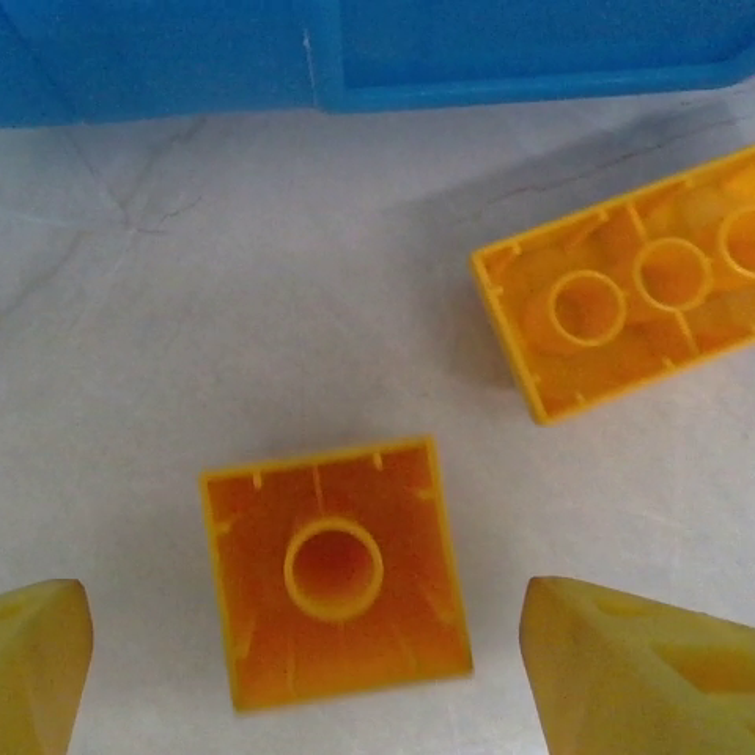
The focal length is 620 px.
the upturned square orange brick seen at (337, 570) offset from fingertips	right: 5 mm, then up: 10 mm, then back: 2 mm
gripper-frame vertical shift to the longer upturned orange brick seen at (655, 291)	up: 38 mm
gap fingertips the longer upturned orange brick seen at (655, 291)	83 mm
